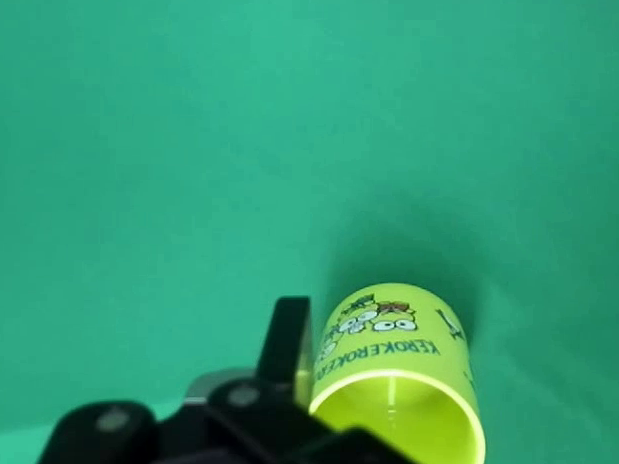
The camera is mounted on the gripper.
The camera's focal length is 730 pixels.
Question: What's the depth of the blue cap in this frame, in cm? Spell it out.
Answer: Not found

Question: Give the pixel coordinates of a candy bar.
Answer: No candy bar visible

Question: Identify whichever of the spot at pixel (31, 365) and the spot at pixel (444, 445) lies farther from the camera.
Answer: The spot at pixel (31, 365)

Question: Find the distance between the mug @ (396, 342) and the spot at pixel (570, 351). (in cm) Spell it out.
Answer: Thirteen centimetres

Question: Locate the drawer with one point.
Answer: Drawer not visible

